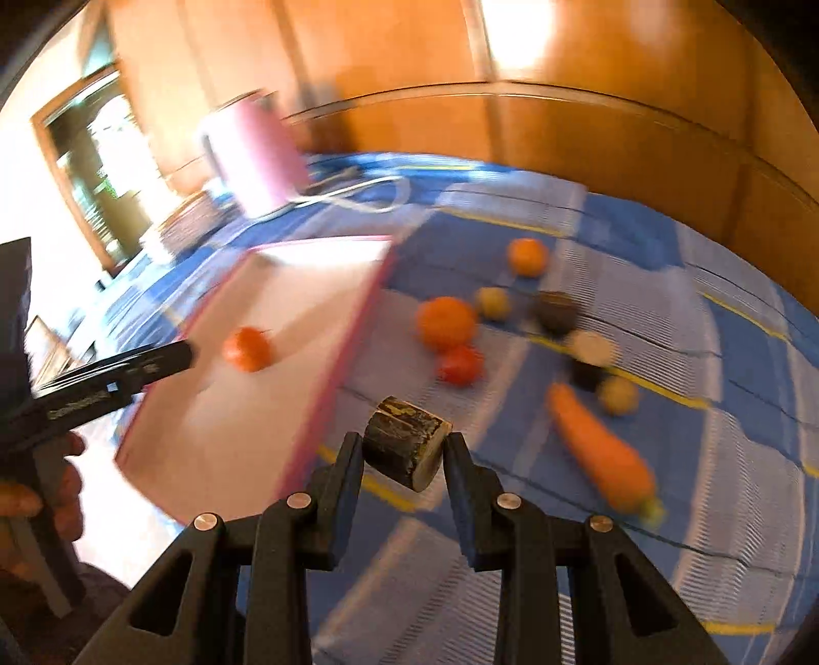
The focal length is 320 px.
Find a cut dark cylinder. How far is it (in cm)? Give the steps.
Pixel: (405, 437)
Opposite edges: (387, 476), (421, 409)
Size in pixels = sqrt((421 - 387)^2 + (476 - 409)^2) = 75 px
True size: about 2.8 cm
Depth = focal length * true size / size in pixels = 320 * 2.8 / 75 = 11.9 cm
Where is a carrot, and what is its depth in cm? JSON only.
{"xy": [618, 472], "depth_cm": 13.4}
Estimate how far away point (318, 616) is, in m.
0.132
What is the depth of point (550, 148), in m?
0.353
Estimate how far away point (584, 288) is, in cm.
25.7
